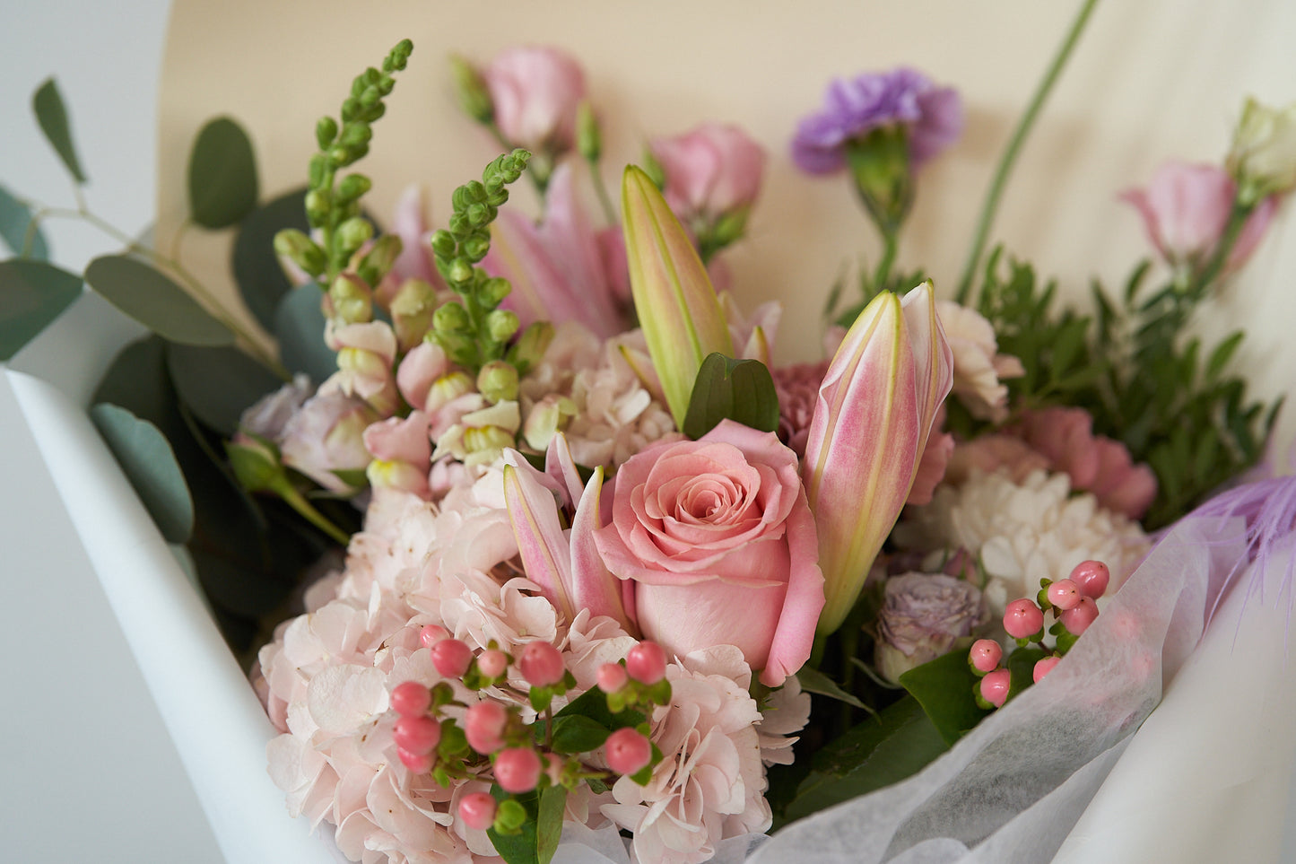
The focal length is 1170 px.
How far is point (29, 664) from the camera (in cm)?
41.4
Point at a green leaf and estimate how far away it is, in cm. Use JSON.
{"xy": [868, 758], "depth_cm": 29.2}
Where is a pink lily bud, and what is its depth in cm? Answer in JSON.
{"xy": [871, 436], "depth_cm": 26.1}
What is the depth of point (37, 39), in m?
0.42
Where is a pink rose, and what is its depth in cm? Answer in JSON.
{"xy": [718, 547], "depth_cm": 25.2}
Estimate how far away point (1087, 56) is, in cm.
45.4
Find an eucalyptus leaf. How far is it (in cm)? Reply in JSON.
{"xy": [154, 301], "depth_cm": 36.1}
